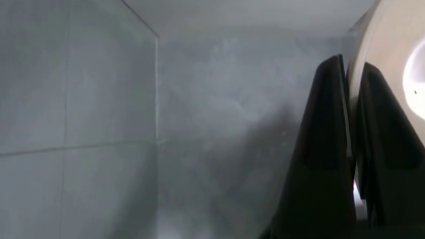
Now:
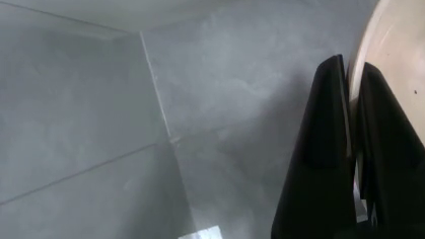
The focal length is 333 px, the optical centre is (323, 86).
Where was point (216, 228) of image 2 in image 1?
[178, 236]
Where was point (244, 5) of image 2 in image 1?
[255, 40]
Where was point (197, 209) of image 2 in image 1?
[164, 213]
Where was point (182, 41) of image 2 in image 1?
[193, 57]
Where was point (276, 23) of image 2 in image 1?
[277, 61]
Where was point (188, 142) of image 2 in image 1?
[173, 147]
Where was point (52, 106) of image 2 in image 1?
[103, 85]
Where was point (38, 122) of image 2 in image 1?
[95, 95]
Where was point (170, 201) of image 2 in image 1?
[148, 198]
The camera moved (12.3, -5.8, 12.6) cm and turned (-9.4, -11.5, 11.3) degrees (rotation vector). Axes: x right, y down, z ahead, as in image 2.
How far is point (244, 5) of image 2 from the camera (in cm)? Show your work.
Same point in image 1: (255, 40)
Lens distortion: small
Corrected for the turn = (255, 40) rotated by (9.4, 11.5, -11.3) degrees = (308, -8)
Disparity in x = 308 - 244 = 64 px
Pixels from centre = 308 - 323 = -15 px
Depth = (focal length * move right - pixels from centre * move ahead) / disparity = (333 * 12.3 - (-15) * 12.6) / 64 = (4095.9 - (-189)) / 64 = 4284.9 / 64 = 67.0 cm
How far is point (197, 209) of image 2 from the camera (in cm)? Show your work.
Same point in image 1: (164, 213)
Lens distortion: small
Corrected for the turn = (164, 213) rotated by (9.4, 11.5, -11.3) degrees = (264, 167)
Disparity in x = 264 - 197 = 67 px
Pixels from centre = 264 - 323 = -59 px
Depth = (focal length * move right - pixels from centre * move ahead) / disparity = (333 * 12.3 - (-59) * 12.6) / 67 = (4095.9 - (-743.4)) / 67 = 4839.3 / 67 = 72.2 cm
